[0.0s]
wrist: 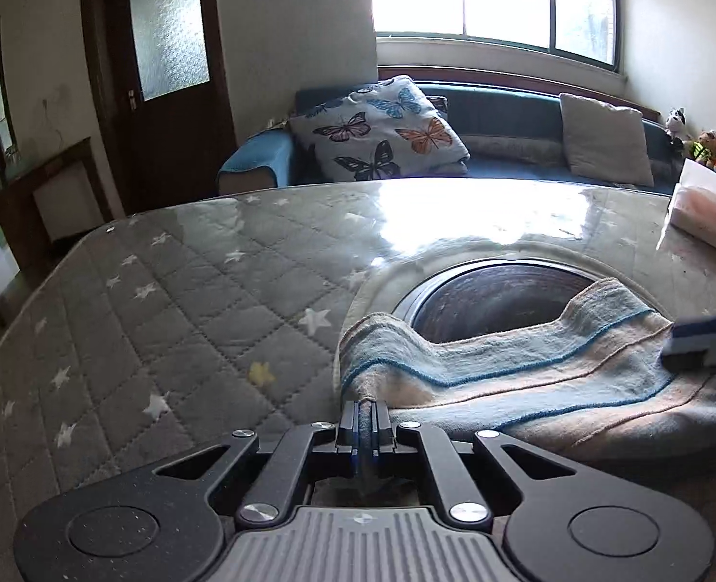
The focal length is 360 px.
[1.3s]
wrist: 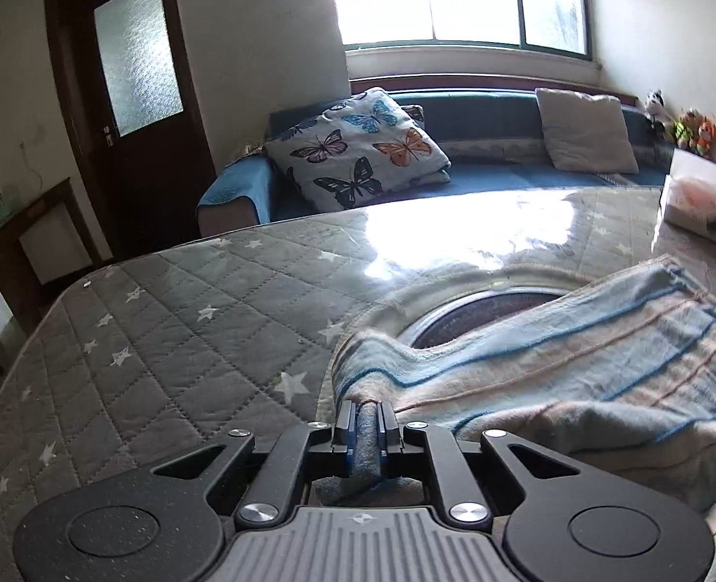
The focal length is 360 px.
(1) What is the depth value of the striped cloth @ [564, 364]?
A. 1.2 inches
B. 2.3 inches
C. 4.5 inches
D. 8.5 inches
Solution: D
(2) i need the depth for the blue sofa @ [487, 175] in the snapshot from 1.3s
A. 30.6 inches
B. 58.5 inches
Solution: B
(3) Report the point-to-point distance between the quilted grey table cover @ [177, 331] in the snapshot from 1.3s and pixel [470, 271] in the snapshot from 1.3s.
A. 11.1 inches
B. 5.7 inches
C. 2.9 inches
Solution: A
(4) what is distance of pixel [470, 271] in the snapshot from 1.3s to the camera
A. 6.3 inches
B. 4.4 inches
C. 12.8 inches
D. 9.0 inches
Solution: C
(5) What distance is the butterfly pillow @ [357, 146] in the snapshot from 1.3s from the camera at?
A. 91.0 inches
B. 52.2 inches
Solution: B
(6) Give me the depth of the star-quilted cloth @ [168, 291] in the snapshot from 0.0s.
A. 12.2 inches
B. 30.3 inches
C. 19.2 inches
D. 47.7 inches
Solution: A
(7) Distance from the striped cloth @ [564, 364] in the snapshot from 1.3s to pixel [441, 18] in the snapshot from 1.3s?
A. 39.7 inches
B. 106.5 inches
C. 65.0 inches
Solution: B
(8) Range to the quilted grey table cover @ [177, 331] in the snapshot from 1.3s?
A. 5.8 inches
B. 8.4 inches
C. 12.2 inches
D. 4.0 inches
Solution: C
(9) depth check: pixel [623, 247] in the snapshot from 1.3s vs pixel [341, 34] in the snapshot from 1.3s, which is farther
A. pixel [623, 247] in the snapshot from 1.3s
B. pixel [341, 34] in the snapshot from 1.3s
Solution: B
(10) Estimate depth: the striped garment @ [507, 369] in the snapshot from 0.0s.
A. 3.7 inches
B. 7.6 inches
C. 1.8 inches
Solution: B
